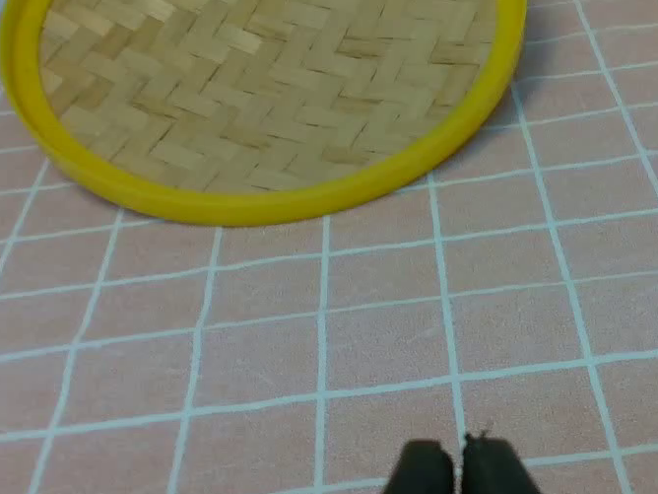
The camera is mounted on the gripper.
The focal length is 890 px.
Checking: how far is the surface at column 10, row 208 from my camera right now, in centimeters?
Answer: 44.1 cm
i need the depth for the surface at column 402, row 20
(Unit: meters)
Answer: 0.468 m
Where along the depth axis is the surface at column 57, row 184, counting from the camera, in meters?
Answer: 0.451 m
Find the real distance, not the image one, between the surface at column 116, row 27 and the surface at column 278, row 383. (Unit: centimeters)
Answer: 24.8 cm
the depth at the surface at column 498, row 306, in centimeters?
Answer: 32.9 cm
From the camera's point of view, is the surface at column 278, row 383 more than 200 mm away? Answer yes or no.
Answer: yes
